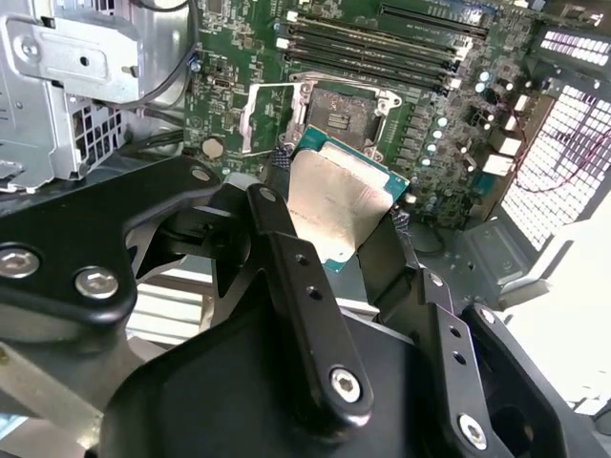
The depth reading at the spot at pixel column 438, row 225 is 408 millimeters.
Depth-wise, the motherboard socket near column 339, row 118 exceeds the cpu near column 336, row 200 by 206 millimeters.
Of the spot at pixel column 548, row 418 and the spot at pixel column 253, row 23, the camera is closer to the spot at pixel column 548, row 418.
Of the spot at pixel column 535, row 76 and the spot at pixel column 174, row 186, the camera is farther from the spot at pixel column 535, row 76.
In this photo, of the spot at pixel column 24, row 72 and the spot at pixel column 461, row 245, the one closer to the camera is the spot at pixel column 24, row 72.
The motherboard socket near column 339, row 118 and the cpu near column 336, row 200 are 226 millimeters apart.
